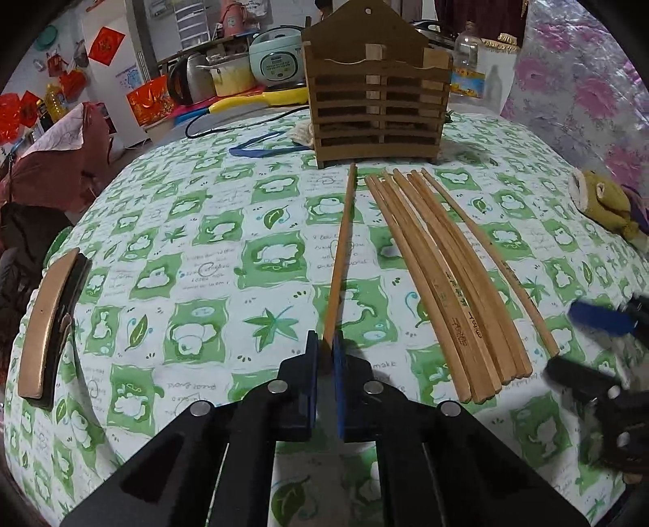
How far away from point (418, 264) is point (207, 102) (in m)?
0.941

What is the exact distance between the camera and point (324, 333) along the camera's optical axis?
130 mm

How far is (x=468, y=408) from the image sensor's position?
99 mm

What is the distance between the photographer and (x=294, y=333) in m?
0.133

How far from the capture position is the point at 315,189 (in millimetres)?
218

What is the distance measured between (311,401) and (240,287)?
9.8cm

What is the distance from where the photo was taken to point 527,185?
22.3 cm

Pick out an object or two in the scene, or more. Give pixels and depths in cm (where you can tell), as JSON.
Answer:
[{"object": "blue strap", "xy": [255, 153], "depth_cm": 27.0}, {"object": "single wooden chopstick", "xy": [341, 251], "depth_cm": 16.5}, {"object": "wooden slatted utensil holder", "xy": [377, 110], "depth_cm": 20.4}, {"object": "yellow plush toy", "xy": [604, 203]}]

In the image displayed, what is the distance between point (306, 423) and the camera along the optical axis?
6.7 cm

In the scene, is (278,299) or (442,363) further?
(278,299)

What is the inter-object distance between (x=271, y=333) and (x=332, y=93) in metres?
0.211

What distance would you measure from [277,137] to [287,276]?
0.850 feet

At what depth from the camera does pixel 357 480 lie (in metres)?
0.082

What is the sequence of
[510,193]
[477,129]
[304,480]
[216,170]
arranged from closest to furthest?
[304,480] < [510,193] < [216,170] < [477,129]

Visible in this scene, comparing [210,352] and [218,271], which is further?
[218,271]

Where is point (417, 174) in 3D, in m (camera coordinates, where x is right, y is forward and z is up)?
(0.091, 0.223, 0.101)

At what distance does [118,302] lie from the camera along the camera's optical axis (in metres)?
0.148

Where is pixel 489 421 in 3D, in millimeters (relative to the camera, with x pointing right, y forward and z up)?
(84, 91, -75)
